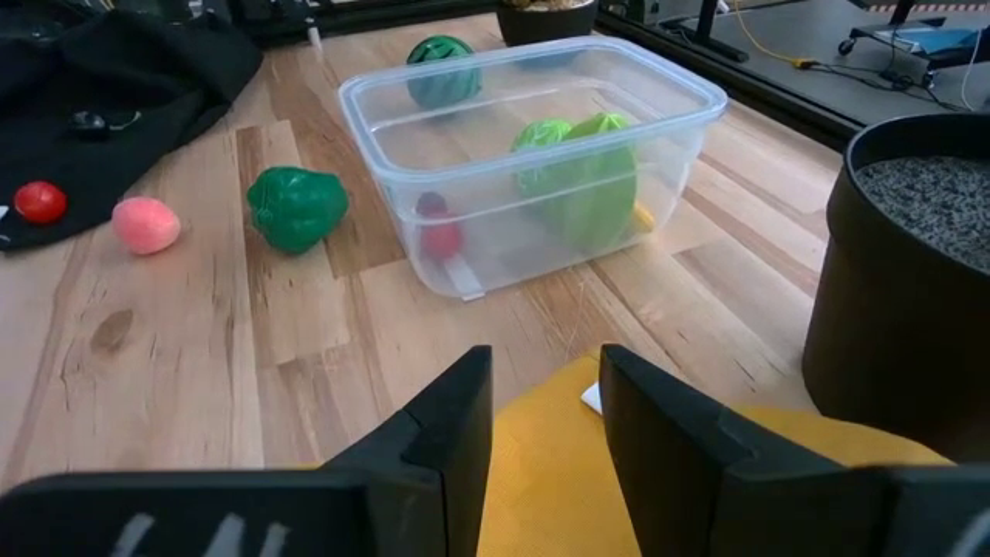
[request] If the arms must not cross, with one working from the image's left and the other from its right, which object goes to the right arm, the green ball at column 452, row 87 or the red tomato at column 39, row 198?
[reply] The green ball.
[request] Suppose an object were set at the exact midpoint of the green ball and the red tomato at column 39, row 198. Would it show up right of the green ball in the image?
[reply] No.
